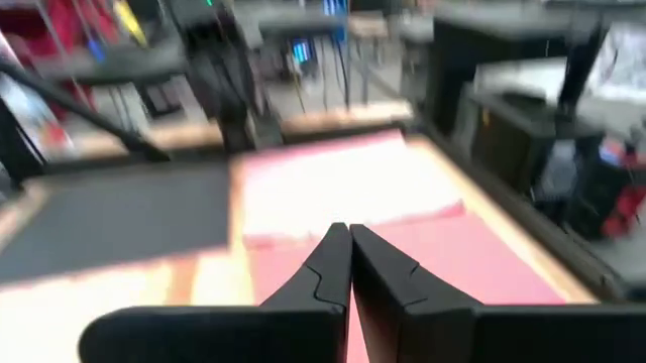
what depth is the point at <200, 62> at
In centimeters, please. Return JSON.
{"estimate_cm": 40.6}

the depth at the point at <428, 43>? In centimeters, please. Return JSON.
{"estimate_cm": 110.2}

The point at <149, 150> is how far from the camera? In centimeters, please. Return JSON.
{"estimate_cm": 57.9}

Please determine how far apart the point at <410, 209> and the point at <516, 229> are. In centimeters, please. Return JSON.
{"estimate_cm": 13.4}

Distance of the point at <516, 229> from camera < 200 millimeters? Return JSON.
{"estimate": false}

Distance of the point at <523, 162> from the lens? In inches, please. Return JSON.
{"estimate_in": 38.8}

